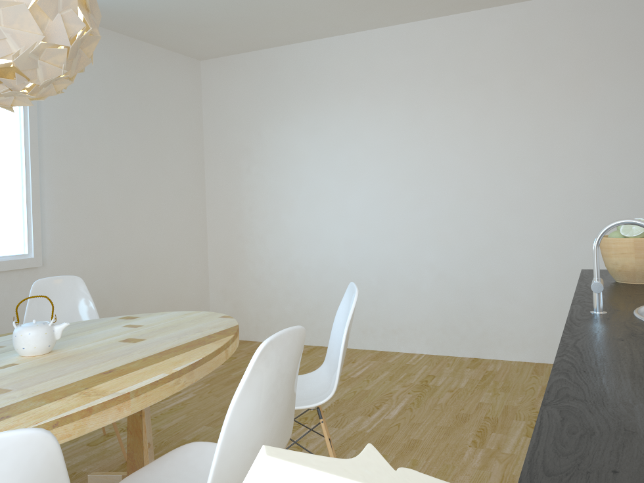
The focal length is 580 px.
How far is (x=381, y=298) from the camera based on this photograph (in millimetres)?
4925

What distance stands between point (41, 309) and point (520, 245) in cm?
327

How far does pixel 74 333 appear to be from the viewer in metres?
2.50

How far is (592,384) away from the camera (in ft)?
2.78

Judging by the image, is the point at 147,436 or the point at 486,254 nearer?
the point at 147,436

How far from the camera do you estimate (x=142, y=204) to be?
4868 mm

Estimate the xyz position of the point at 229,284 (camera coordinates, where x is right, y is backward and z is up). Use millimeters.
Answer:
(-882, -5588, -411)

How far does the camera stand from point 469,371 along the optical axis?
426cm

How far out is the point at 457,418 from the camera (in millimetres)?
3358

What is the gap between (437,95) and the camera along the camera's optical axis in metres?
4.59

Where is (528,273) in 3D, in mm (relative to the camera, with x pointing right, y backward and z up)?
(1545, -4403, -239)

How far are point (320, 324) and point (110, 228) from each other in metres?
1.95

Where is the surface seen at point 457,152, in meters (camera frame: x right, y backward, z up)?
(1.07, -4.56, 0.70)

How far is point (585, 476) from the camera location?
576 millimetres

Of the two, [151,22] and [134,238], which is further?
[134,238]

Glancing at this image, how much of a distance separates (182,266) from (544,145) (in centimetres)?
324

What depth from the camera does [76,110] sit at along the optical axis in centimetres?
424

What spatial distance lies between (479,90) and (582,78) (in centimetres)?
73

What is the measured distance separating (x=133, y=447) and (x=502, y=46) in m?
3.68

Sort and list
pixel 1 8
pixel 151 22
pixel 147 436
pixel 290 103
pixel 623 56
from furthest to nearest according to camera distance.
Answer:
pixel 290 103 → pixel 151 22 → pixel 623 56 → pixel 147 436 → pixel 1 8

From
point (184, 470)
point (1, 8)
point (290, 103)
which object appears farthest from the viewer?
point (290, 103)

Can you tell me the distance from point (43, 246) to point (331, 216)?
90.0 inches

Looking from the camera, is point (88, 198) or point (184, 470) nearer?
point (184, 470)
